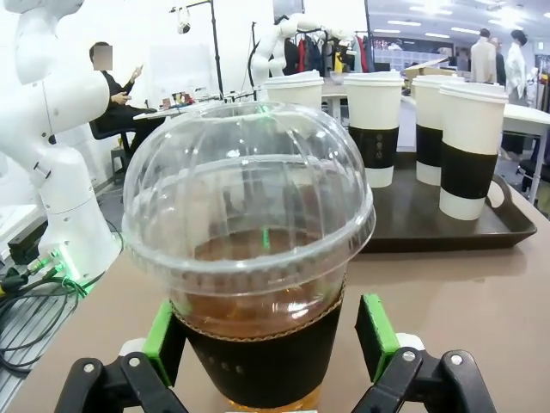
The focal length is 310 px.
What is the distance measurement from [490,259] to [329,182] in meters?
0.303

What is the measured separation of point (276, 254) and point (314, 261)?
0.011 meters

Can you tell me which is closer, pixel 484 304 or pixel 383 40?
pixel 484 304

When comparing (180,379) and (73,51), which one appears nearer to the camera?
(180,379)

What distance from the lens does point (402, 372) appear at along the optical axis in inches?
3.22

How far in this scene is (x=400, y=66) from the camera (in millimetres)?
4304

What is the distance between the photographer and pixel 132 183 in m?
0.094

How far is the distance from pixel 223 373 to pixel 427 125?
432 millimetres

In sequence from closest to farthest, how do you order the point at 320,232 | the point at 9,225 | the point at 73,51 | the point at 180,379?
the point at 320,232 → the point at 180,379 → the point at 73,51 → the point at 9,225

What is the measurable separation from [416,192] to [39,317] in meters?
0.691

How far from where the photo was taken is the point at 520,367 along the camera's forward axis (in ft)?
0.535

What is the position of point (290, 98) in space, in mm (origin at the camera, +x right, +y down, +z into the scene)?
(20, -160, 407)

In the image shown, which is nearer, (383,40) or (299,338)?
(299,338)

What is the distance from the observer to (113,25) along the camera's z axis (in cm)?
238.6

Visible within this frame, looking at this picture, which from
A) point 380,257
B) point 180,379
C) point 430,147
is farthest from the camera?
point 430,147

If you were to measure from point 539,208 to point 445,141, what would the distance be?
2664 millimetres

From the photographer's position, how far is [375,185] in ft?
1.494

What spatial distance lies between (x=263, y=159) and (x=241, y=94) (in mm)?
2490

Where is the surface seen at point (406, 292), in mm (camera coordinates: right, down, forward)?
(119, 71, 262)

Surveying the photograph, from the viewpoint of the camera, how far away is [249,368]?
0.110 metres

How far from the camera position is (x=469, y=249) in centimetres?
30.4

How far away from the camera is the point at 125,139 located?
2562 mm

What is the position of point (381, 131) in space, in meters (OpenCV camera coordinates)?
(0.146, -0.117, 0.408)
